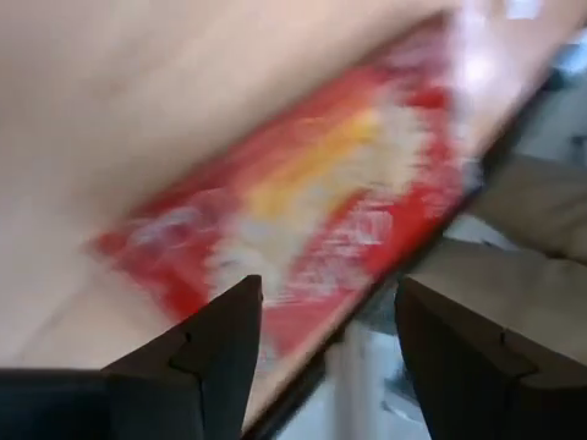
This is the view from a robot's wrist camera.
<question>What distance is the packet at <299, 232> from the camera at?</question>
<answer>6.9 in</answer>
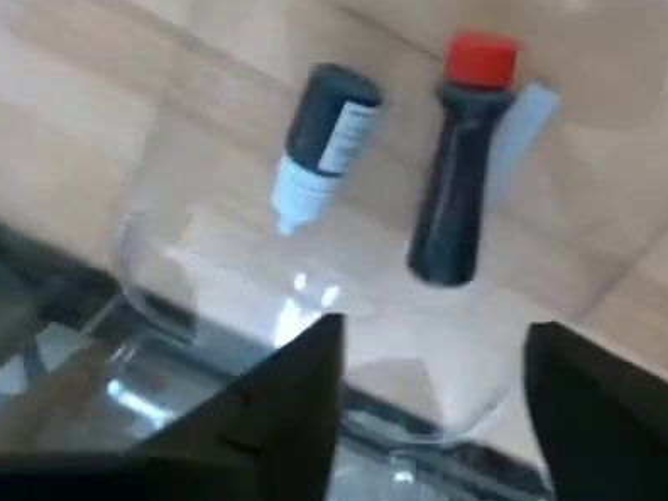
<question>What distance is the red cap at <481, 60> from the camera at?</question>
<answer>4.8 in</answer>
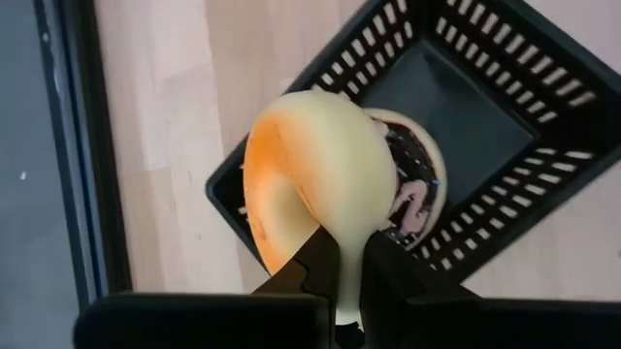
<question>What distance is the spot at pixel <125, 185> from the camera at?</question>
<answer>10.0 in</answer>
